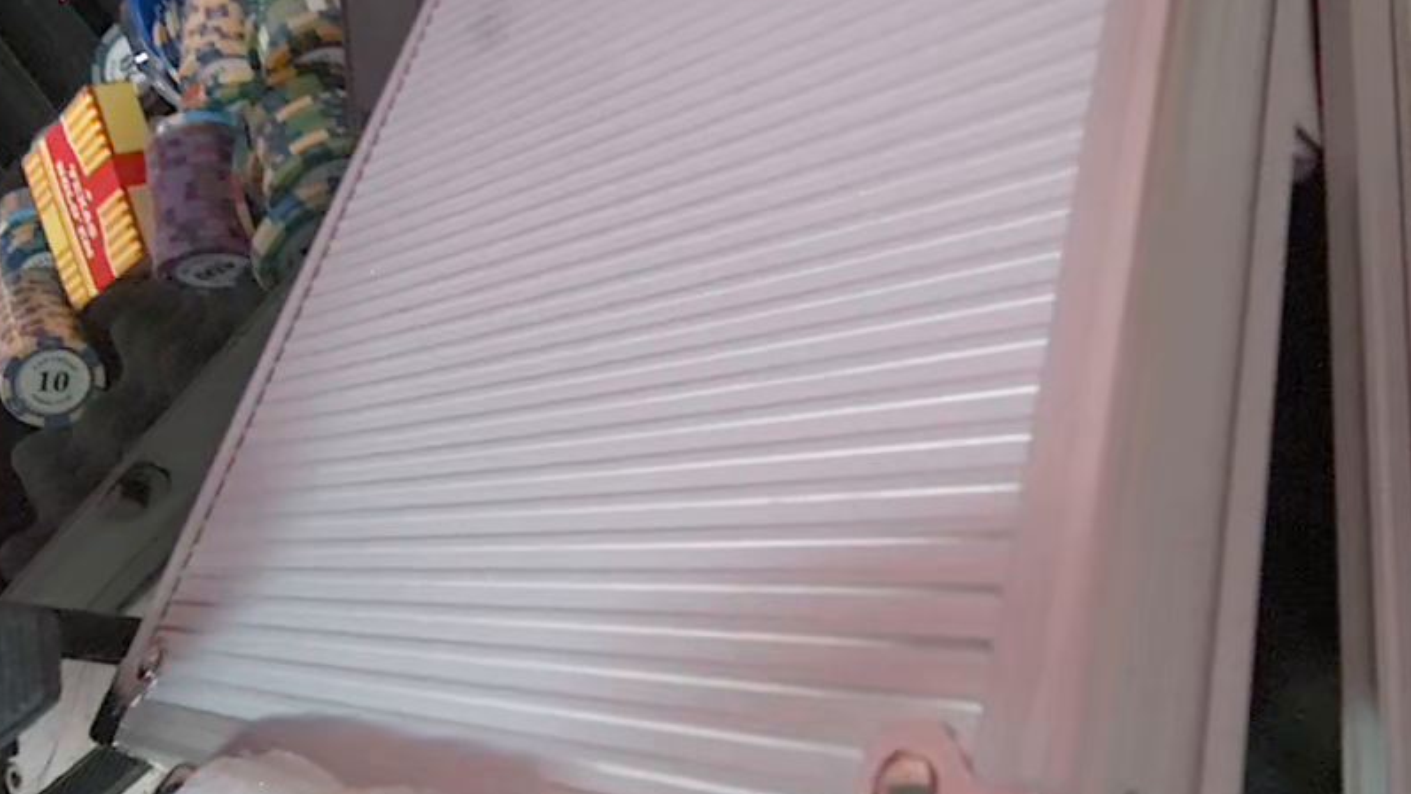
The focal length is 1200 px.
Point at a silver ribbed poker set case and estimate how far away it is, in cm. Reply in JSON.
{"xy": [729, 518], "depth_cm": 15.1}
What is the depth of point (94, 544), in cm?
44.6
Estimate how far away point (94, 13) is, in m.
0.589
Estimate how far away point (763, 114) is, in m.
0.187
